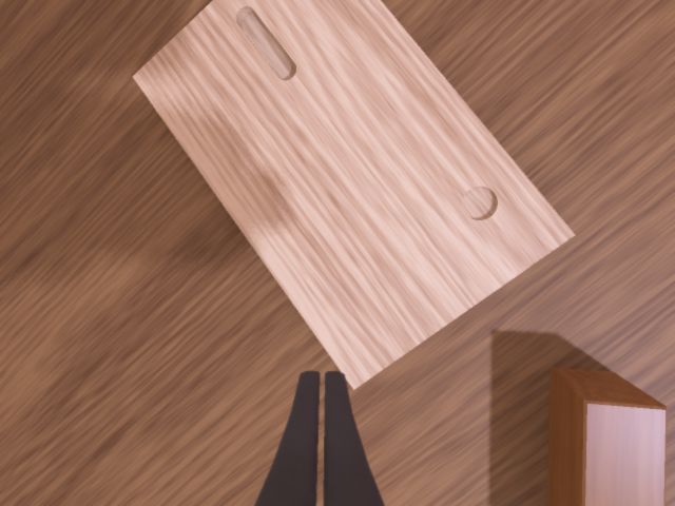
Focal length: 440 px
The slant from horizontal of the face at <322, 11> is 0°.
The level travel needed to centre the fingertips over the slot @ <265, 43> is 5 inches.
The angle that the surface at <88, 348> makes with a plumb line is 90°.
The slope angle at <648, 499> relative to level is 0°.
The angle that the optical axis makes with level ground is 78°.
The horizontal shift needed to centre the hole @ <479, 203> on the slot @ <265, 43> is 5 inches.
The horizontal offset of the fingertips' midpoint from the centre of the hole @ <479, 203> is 2 inches.
